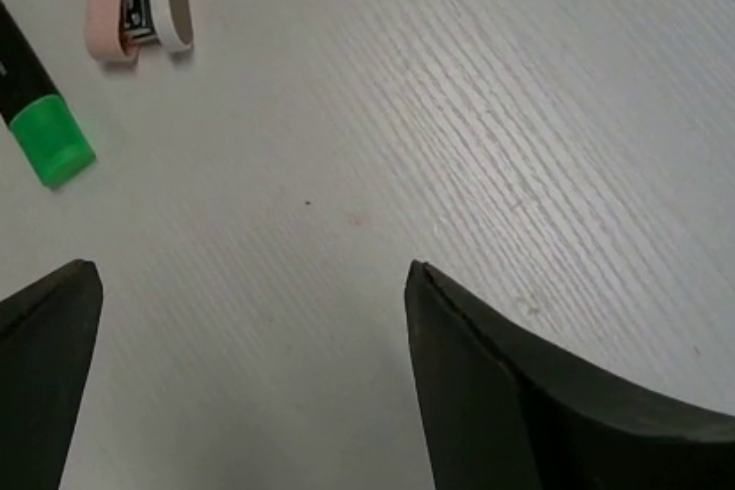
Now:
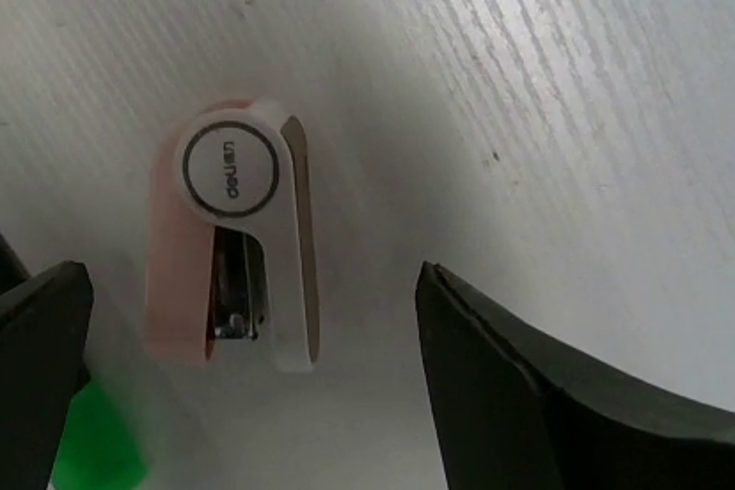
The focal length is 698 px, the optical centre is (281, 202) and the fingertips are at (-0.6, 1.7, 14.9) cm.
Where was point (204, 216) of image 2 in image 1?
out of view
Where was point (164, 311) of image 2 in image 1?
[95, 17]
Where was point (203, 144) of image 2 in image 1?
out of view
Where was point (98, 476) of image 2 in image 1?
[58, 146]
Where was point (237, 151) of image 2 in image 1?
out of view
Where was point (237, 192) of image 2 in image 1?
out of view
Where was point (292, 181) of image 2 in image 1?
out of view
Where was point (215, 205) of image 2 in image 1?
out of view
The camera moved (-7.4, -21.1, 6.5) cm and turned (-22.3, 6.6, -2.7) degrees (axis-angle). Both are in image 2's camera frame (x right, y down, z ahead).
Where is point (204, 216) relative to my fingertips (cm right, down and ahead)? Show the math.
In image 1: out of view, so can't triangulate
Estimated depth ≈ 15.2 cm
Right of the camera = (x - centre x) * depth / focal length = (204 - 281) * 15.2 / 698 = -1.7 cm
Down from the camera = (y - centre y) * depth / focal length = (216 - 202) * 15.2 / 698 = 0.3 cm
From the fingertips = (right, down, depth) - fingertips = (-1.7, 0.3, 15.2) - (-0.6, 1.7, 14.9) = (-1.1, -1.4, 0.3) cm
Would the fingertips close on that exact spot? maybe
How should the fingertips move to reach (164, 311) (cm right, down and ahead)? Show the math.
In image 1: (95, 17)
Lens distortion: small
With the camera's turn undone = (95, 17) rotated by (22.3, -6.6, 2.7) degrees = (-29, -359)
Shift in y = -359 - 311 = -670 px
Pixels from centre = -359 - 202 = -561 px
Depth = (focal length * move down - pixels from centre * move ahead) / shift = (698 * (-21.1) - (-561) * 6.5) / (-670) = (-14727.8 - (-3646.5)) / (-670) = -11081.3 / (-670) = 16.5 cm
Right of the camera = (x - centre x) * depth / focal length = (164 - 281) * 16.5 / 698 = -2.8 cm
Down from the camera = (y - centre y) * depth / focal length = (311 - 202) * 16.5 / 698 = 2.6 cm
From the fingertips = (right, down, depth) - fingertips = (-2.8, 2.6, 16.5) - (-0.6, 1.7, 14.9) = (-2.2, 0.9, 1.6) cm
Would the fingertips close on that exact spot? maybe
